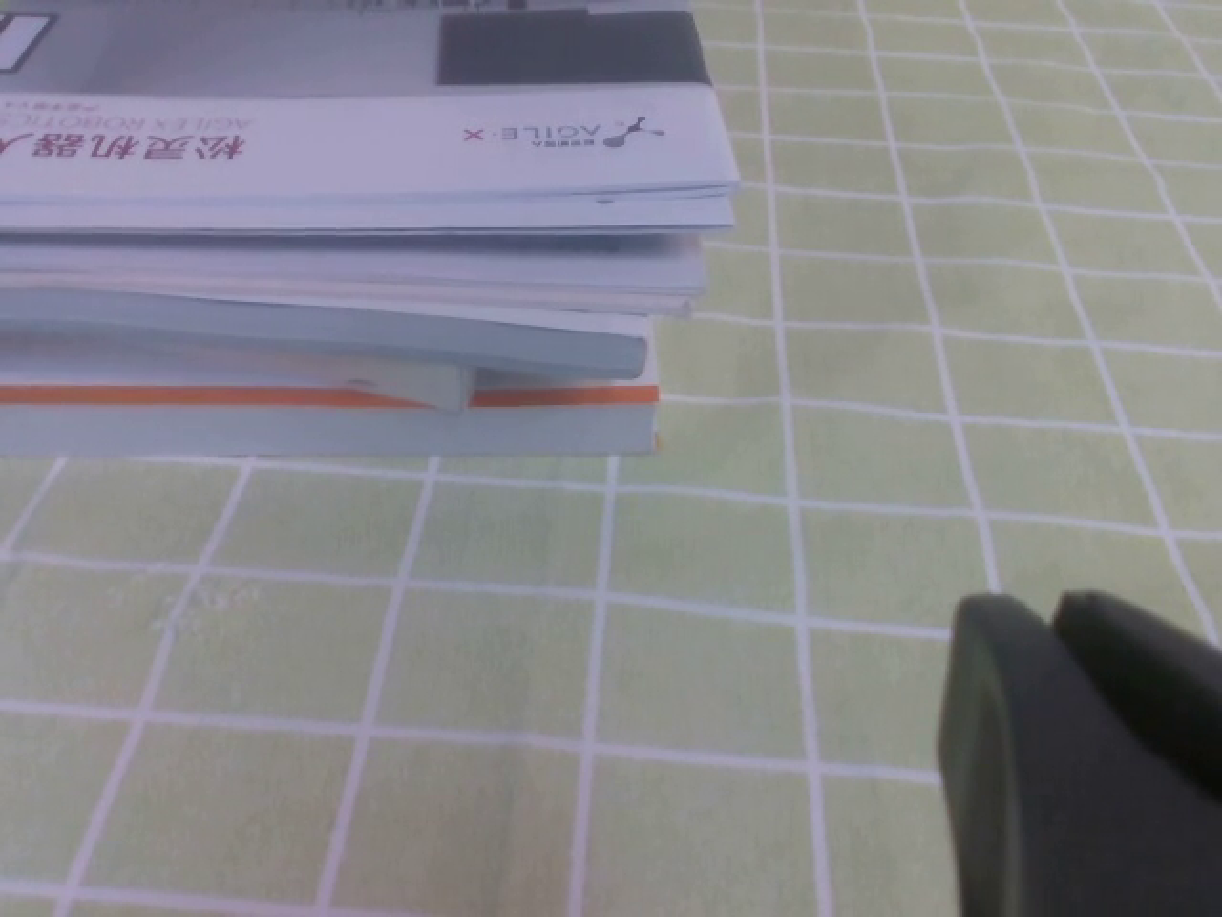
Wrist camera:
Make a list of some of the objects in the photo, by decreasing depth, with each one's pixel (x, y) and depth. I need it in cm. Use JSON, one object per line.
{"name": "white paper booklet", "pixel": [218, 115], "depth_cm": 30.8}
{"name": "white paper booklet", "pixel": [629, 274], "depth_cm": 28.5}
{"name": "white paper booklet", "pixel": [520, 216], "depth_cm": 28.1}

